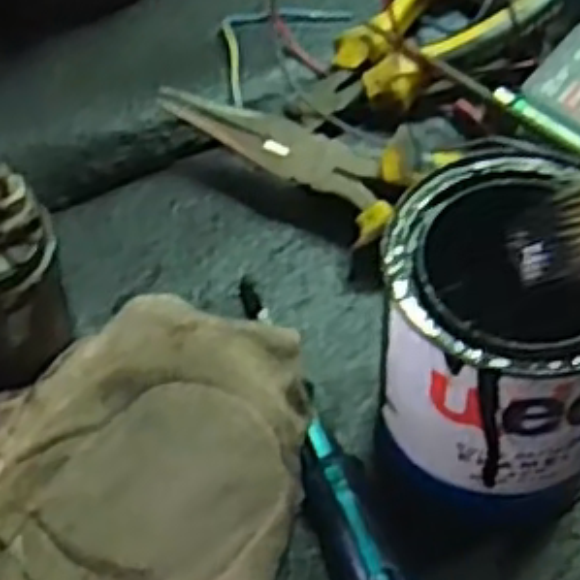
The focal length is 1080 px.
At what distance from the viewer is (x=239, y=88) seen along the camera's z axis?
19.51 inches

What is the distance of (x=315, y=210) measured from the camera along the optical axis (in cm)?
45.7

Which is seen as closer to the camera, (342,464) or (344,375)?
(342,464)

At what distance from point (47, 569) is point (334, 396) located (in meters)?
0.123

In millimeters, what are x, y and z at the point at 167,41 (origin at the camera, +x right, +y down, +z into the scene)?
(-56, -114, 511)

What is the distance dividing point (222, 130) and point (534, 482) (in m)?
0.200

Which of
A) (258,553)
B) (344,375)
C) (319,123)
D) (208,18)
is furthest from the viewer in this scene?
(208,18)

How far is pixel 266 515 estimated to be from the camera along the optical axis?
14.22 inches

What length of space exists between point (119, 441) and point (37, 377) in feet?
0.162

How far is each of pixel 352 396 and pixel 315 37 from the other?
0.188 metres

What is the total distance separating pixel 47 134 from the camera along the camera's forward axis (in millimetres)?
482

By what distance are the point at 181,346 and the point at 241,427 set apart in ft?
0.134

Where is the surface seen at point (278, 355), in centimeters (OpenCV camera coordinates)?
(-0.4, 2.4, 39.2)

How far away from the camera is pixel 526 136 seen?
0.458m

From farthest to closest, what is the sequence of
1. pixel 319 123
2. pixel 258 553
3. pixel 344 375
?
1. pixel 319 123
2. pixel 344 375
3. pixel 258 553

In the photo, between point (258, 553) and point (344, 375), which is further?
point (344, 375)

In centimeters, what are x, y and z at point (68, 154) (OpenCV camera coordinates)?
(-9.7, -5.9, 48.3)

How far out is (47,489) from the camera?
384 millimetres

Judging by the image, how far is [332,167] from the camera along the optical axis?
0.440 m

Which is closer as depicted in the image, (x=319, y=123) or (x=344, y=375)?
(x=344, y=375)

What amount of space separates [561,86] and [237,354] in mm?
193

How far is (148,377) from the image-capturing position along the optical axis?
0.392 metres

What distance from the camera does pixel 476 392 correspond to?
0.311 meters
